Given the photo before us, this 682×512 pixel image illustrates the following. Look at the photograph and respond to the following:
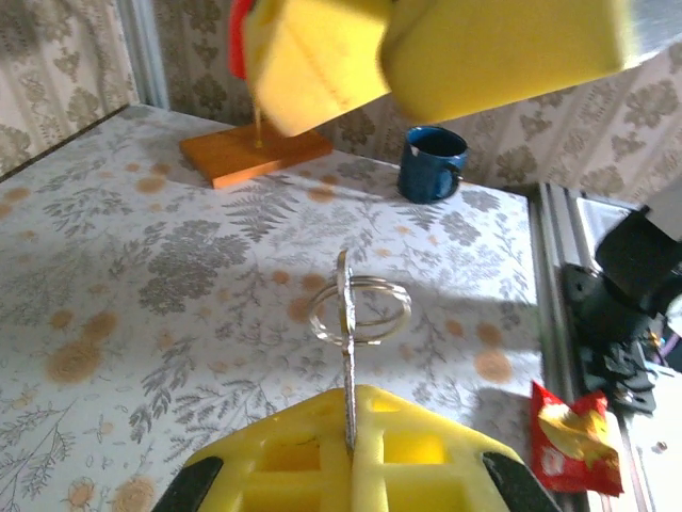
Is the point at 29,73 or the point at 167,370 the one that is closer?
the point at 167,370

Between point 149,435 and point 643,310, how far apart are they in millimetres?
465

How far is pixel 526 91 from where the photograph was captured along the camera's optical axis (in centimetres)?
6.8

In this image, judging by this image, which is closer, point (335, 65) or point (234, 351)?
point (335, 65)

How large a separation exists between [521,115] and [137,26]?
64.9cm

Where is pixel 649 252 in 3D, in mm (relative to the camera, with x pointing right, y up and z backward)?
(275, 4, -370)

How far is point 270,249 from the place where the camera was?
20.18 inches

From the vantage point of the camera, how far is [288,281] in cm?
47.7

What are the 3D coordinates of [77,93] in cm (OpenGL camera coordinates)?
(-41.9, 25.6, -64.4)

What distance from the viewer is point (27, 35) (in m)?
0.547

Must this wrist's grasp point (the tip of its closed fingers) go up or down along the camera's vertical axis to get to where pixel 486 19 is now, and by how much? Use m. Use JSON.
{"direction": "up", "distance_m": 0.070}

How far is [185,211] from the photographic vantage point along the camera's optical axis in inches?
21.46

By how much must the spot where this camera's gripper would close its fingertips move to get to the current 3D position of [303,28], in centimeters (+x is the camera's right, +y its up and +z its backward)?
(-1.2, 9.1, -0.9)

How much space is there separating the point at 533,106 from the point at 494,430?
19.09 inches

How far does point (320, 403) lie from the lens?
83mm

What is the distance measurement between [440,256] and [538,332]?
14.7cm

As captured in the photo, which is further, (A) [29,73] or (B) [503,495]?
(A) [29,73]

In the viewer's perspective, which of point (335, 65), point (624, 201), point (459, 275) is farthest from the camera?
point (624, 201)

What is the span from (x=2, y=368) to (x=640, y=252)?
58.2 cm

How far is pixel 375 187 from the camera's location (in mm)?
637

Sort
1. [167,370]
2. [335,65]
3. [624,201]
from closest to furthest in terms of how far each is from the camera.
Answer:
[335,65], [167,370], [624,201]

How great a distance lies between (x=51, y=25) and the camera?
57.6cm

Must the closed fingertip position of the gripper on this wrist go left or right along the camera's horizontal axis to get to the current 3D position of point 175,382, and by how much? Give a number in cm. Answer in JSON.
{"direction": "left", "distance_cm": 15.4}

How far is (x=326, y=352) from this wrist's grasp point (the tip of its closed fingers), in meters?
0.326

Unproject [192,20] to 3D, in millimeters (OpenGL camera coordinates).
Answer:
(-255, 394, -687)

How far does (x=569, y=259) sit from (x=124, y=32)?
31.25 inches

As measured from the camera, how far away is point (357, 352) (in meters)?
0.417
